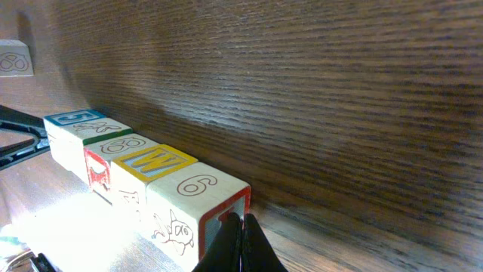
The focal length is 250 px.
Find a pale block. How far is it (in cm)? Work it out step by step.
Position in the image: (16, 63)
Edges: (16, 40), (16, 75)
Size in the image = 75 − 40 = 35 px
Real size ≈ 3.5 cm
Depth = focal length × real size / size in the image = 250 × 3.5 / 35 = 25.0 cm
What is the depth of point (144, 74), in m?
0.132
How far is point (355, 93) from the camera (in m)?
0.071
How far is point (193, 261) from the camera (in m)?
0.087
